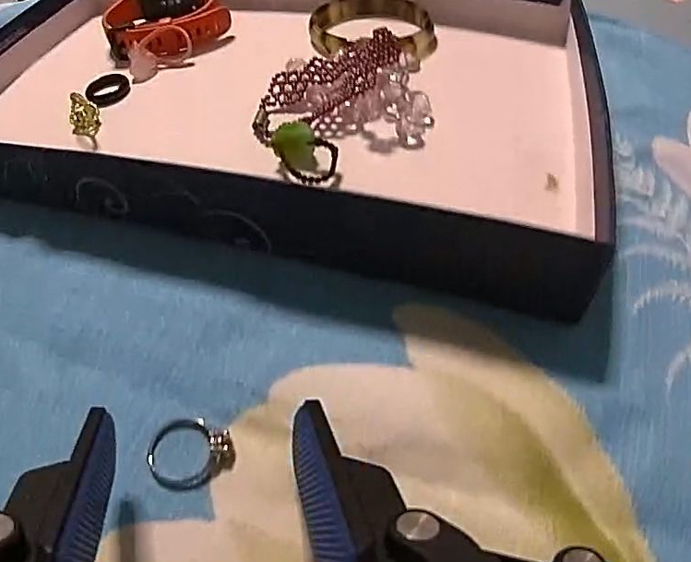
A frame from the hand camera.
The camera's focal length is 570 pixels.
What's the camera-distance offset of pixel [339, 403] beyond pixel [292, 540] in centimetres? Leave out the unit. 2.2
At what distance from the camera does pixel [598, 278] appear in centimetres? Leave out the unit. 13.8
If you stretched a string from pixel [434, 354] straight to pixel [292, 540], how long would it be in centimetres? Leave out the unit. 6.0
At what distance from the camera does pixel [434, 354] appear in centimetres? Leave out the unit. 14.9
